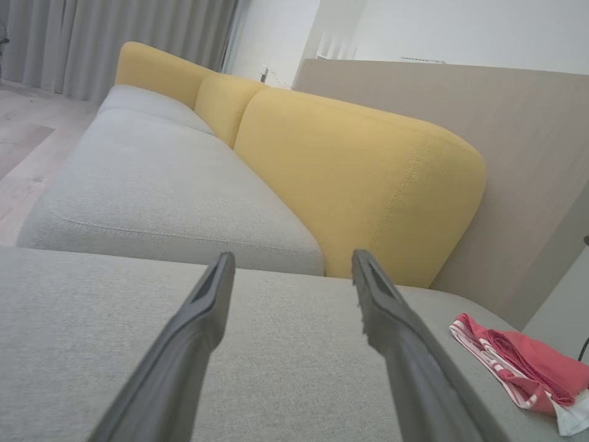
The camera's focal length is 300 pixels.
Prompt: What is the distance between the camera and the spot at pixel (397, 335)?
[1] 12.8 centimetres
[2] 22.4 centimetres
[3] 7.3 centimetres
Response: 3

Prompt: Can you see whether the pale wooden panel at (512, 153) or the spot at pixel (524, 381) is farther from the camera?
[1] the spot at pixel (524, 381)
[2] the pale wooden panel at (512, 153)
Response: 2

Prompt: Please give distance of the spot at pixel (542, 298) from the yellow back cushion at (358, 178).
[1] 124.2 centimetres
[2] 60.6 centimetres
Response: 2

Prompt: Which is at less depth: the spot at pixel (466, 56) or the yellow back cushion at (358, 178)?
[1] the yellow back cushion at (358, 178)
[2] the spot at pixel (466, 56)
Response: 1

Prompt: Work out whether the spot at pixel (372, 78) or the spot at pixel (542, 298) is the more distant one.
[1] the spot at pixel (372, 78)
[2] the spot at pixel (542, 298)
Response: 1

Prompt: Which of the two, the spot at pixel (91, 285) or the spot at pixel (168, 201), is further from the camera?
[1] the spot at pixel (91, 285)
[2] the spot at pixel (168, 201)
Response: 2

